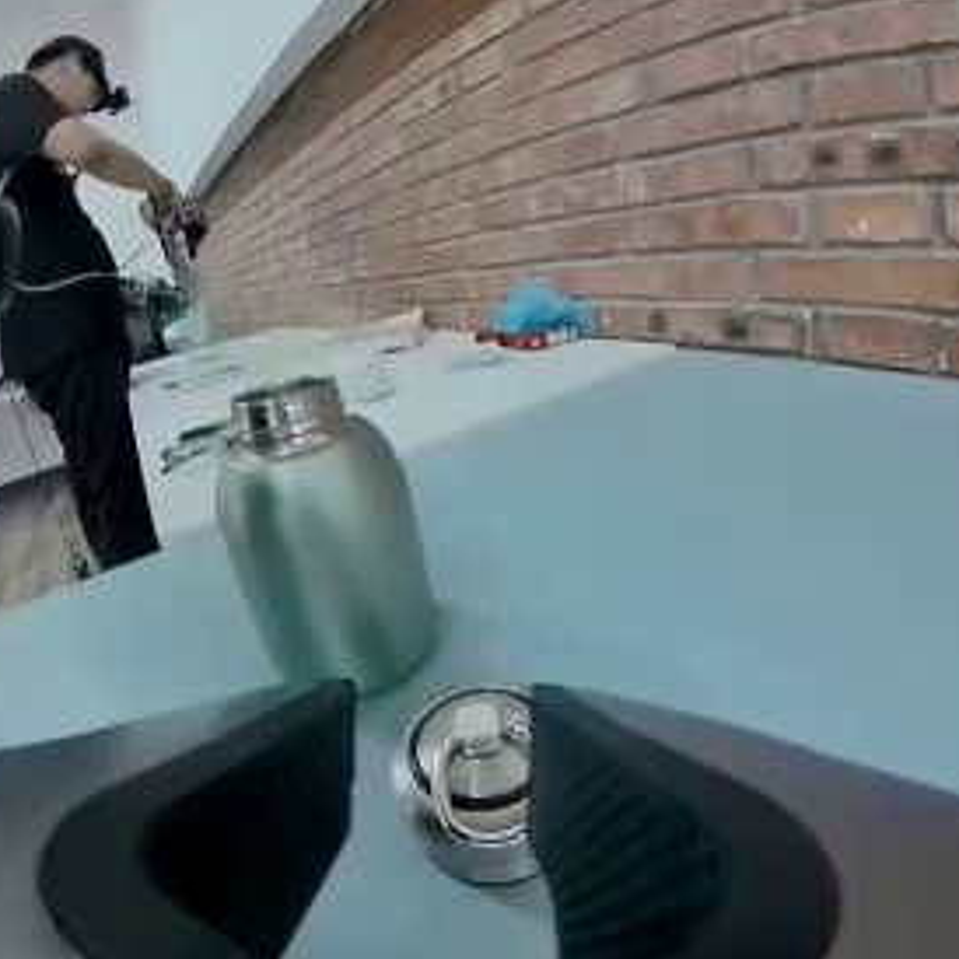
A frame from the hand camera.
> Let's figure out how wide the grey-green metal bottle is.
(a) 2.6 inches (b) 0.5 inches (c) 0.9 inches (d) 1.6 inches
a
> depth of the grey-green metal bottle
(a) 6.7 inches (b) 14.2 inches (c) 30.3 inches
a
